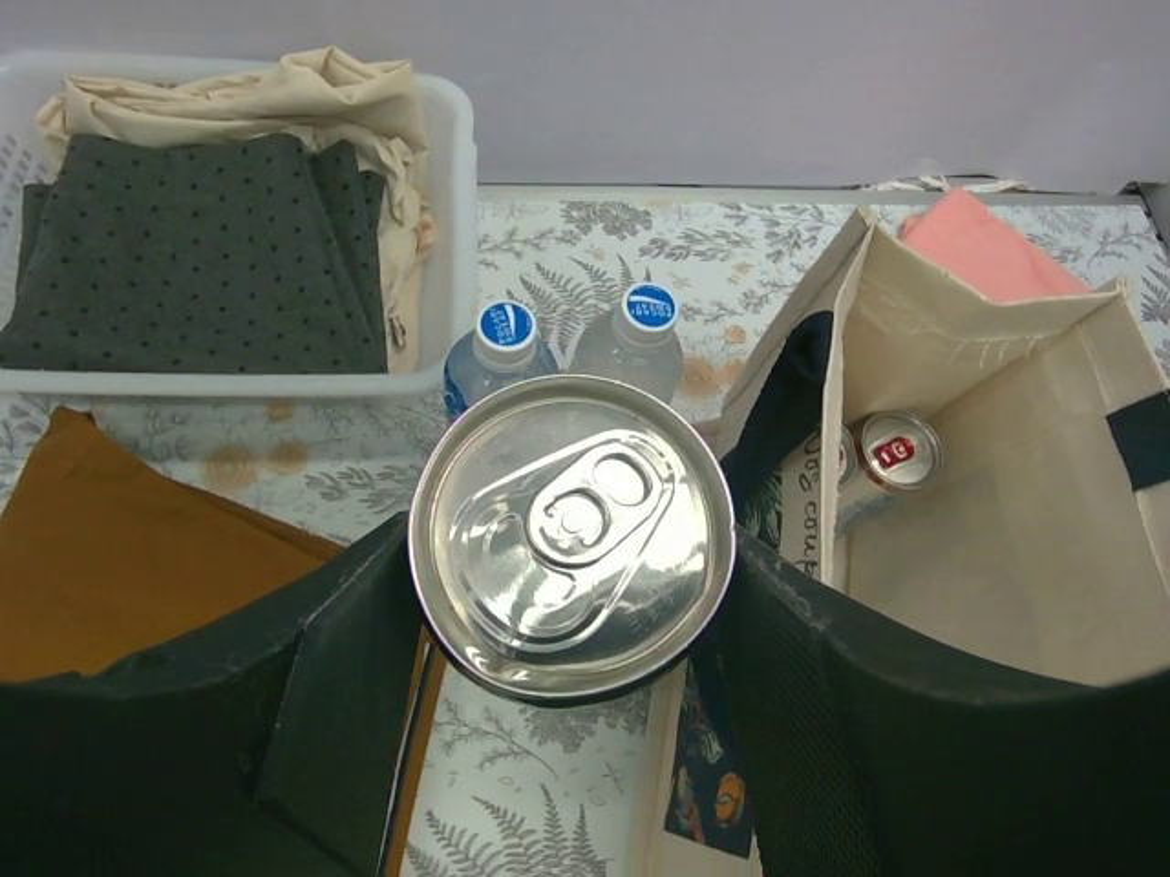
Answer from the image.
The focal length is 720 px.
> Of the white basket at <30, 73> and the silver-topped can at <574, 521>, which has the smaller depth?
I'd say the silver-topped can.
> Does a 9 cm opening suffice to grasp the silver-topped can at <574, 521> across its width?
Yep.
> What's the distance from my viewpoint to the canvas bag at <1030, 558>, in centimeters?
It's roughly 37.7 cm from the lens.
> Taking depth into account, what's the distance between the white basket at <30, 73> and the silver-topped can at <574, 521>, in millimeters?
I'd say 607 mm.
